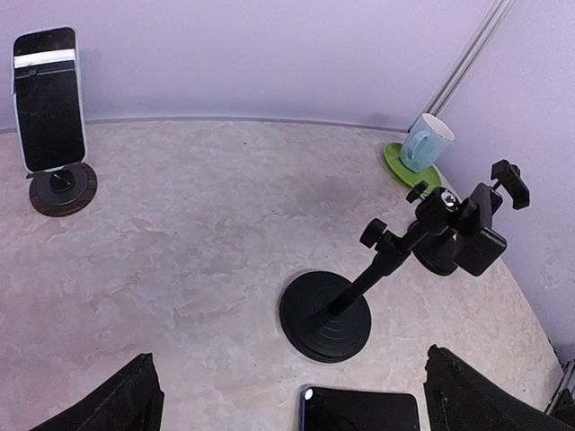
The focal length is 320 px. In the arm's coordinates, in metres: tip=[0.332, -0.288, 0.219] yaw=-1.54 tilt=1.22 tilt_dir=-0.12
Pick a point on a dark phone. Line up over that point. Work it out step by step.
Dark phone: at (47, 93)
Where the gripper would land: (205, 419)
Gap right in the picture ≈ -0.227 m
Gap up in the picture ≈ 0.226 m
Picture right, in the arm's axes = (cos(yaw), sin(yaw)) = (cos(-1.54), sin(-1.54)) = (0.031, -1.000)
Picture up, in the arm's axes = (-sin(yaw), cos(yaw)) = (1.000, 0.031)
Move = gap right × picture right + gap up × picture up = -0.227 × (0.031, -1.000) + 0.226 × (1.000, 0.031) = (0.219, 0.234) m
New position = tip + move = (0.332, -0.288) + (0.219, 0.234) = (0.551, -0.054) m
Distance to move = √(0.219² + 0.234²) = 0.320 m
Lined up before moving (within 0.02 m)? 0.320 ≥ 0.02, so no
